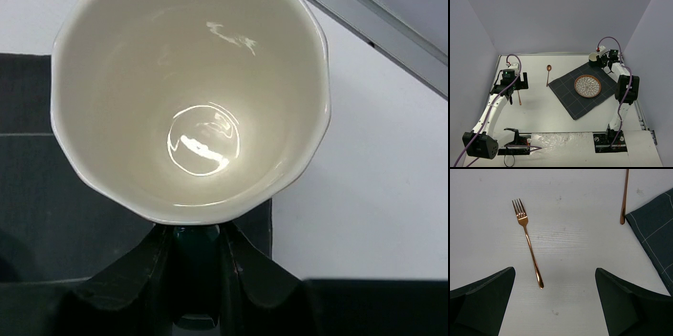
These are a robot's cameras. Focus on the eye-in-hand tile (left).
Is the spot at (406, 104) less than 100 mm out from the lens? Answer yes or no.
No.
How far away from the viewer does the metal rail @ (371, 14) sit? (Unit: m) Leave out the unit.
0.297
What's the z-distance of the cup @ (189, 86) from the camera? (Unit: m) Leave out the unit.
0.127
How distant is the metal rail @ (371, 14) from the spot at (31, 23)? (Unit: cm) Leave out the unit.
24.6
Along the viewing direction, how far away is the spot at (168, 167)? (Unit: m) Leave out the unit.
0.125
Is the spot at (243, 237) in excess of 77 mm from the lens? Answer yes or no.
Yes.
